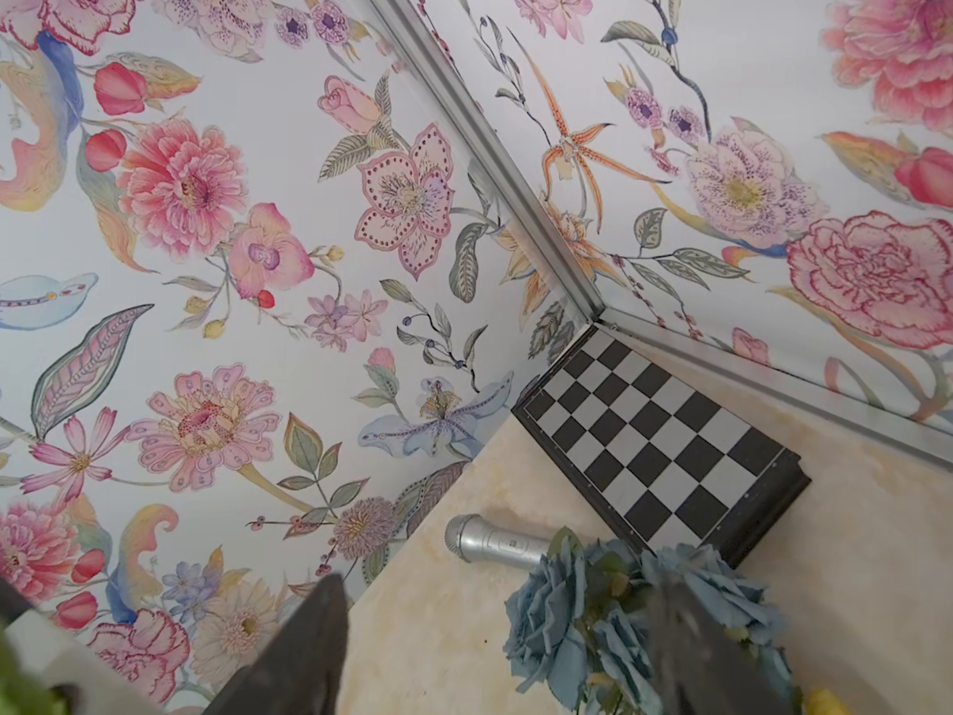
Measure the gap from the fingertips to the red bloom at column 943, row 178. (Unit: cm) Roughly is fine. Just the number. 34
